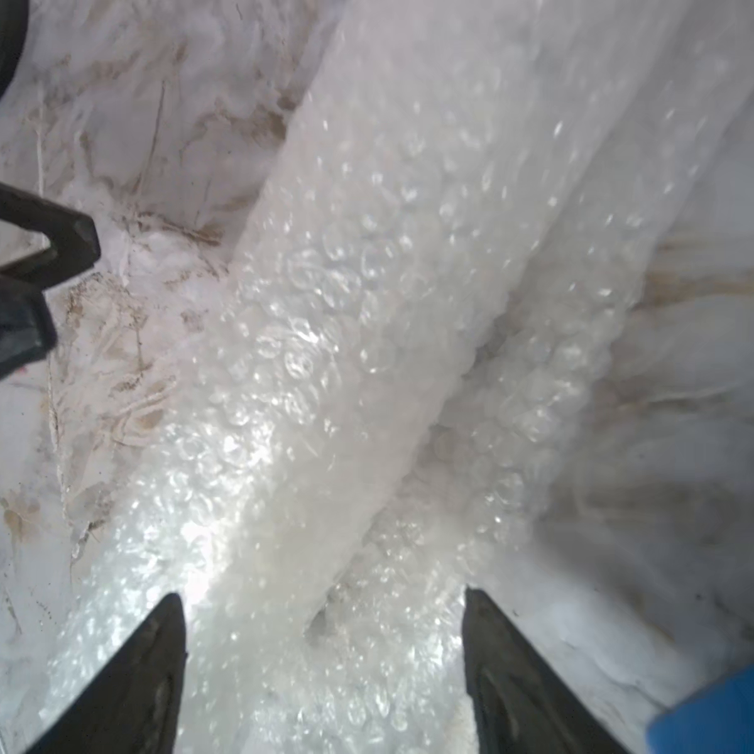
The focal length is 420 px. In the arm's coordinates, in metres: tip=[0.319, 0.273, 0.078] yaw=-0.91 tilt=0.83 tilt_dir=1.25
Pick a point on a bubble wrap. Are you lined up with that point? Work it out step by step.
Bubble wrap: at (368, 692)
Going straight down, the gripper lands at: (422, 562)
Gap right in the picture ≈ -0.023 m
Gap up in the picture ≈ -0.046 m
Picture right, in the arm's axes = (cos(yaw), sin(yaw)) = (cos(-0.91), sin(-0.91)) = (0.614, -0.790)
Picture up, in the arm's axes = (-sin(yaw), cos(yaw)) = (0.790, 0.614)
Move = gap right × picture right + gap up × picture up = -0.023 × (0.614, -0.790) + (-0.046) × (0.790, 0.614) = (-0.050, -0.010) m
Target = tip + move = (0.319, 0.273) + (-0.050, -0.010) = (0.269, 0.263) m
Length of the move = √((-0.050)² + (-0.010)²) = 0.051 m
Lined up (within 0.02 m)? 0.051 ≥ 0.02, so no
